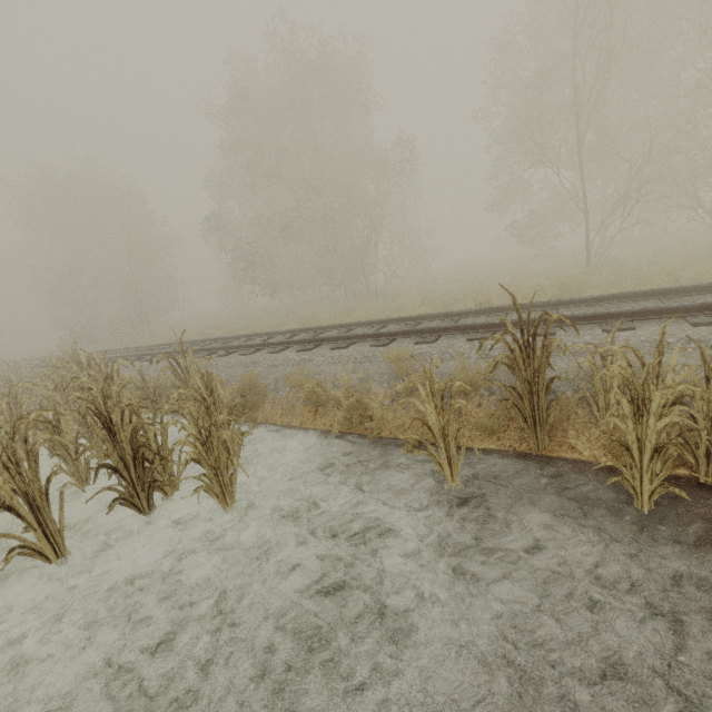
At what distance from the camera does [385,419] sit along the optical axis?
5219mm

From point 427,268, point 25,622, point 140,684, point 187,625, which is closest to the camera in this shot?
point 140,684

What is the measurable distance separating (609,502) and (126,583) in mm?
4576

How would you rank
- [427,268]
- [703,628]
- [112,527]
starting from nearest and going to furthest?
[703,628] < [112,527] < [427,268]

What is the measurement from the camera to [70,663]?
2.79 metres

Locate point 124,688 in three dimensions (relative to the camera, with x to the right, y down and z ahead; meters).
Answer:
(-1.64, 2.34, 2.51)

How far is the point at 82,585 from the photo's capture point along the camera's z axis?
360cm

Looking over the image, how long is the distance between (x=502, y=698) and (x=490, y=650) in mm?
261

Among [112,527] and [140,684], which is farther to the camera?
[112,527]

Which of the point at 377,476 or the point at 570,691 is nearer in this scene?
the point at 570,691

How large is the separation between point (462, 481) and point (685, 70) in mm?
24135

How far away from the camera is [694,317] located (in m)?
4.94

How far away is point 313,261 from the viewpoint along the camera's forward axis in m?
20.6

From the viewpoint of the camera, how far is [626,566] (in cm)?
257

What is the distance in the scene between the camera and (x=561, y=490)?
3.38 meters

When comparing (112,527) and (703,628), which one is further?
(112,527)

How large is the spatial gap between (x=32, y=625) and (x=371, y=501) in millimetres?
3267

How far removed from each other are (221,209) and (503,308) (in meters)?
25.8

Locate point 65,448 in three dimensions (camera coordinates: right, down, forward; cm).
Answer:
(-423, 135, 518)

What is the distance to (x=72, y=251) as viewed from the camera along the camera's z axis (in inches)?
1267

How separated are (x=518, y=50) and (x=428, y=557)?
1064 inches

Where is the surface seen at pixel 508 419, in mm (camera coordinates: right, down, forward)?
(1892, 791, 4402)

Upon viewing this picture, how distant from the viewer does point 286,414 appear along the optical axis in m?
6.27
